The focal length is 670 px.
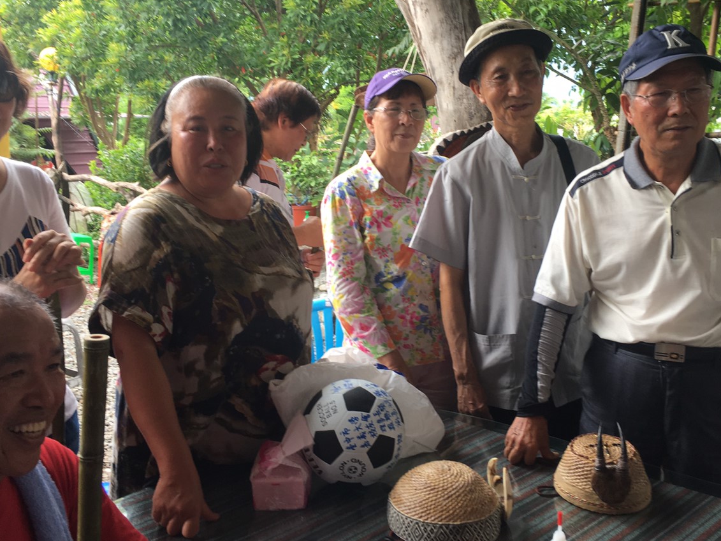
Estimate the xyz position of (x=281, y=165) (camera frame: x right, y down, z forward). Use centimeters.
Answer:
(-90, -120, 771)

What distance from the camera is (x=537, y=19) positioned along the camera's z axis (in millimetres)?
5524

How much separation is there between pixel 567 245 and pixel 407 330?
2.31 ft

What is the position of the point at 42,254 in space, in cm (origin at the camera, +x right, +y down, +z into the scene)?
(-68, -4, 148)

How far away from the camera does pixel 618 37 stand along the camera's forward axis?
4.90 m

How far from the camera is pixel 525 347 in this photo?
2.16 meters

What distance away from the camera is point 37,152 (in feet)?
29.1

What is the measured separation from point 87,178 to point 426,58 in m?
4.18

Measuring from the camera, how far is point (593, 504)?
1.48 m

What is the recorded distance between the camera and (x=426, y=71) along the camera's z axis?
3.65 metres

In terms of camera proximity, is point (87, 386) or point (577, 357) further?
point (577, 357)

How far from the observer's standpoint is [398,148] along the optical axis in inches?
95.3

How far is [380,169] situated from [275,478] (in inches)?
50.2

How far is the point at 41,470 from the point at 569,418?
1649mm

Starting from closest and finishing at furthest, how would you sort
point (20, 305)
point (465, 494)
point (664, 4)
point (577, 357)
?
point (20, 305), point (465, 494), point (577, 357), point (664, 4)

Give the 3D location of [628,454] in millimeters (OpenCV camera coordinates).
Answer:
(610, 418, 1523)

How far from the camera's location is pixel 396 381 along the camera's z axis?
1.74 meters

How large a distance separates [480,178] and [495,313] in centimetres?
45

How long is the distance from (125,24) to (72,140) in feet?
15.4

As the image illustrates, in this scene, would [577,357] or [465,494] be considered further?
[577,357]

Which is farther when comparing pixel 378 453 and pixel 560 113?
pixel 560 113

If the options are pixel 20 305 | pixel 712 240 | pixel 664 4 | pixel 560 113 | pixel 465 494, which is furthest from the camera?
pixel 560 113

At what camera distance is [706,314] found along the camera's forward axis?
1745 mm
